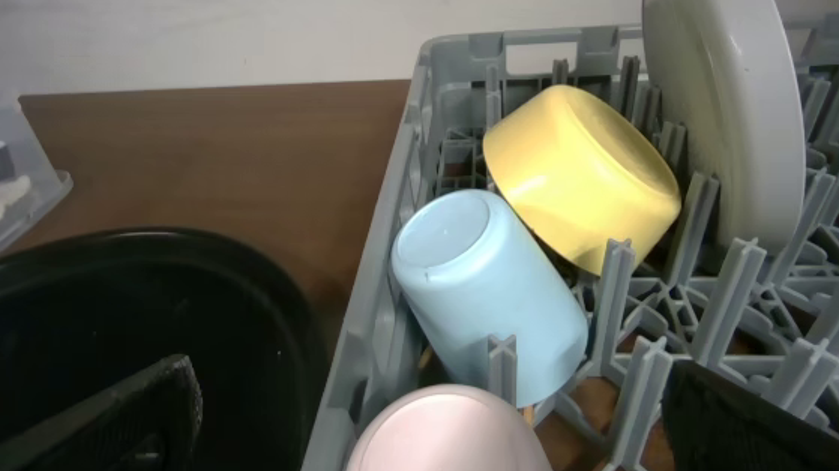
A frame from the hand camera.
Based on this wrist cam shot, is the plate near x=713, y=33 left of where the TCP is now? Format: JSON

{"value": false}

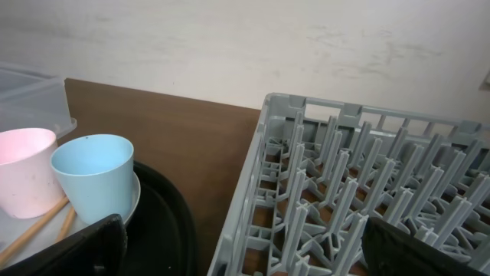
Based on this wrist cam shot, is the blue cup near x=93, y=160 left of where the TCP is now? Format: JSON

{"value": true}

